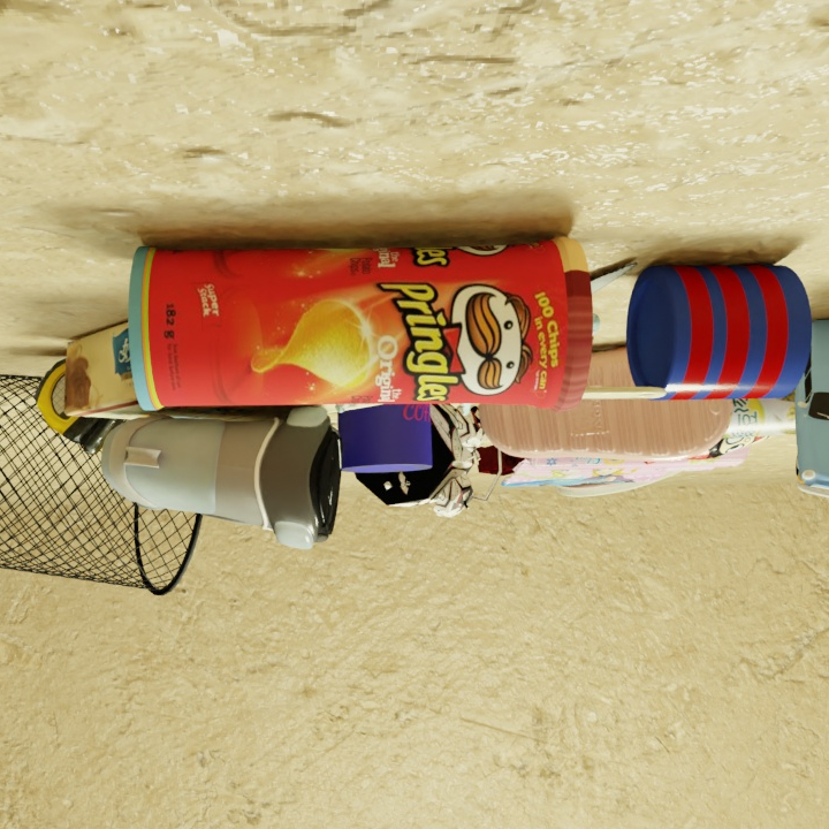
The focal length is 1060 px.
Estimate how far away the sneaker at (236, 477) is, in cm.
76.3
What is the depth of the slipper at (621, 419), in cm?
85.6
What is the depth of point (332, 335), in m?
0.480
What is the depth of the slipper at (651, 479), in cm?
117.3
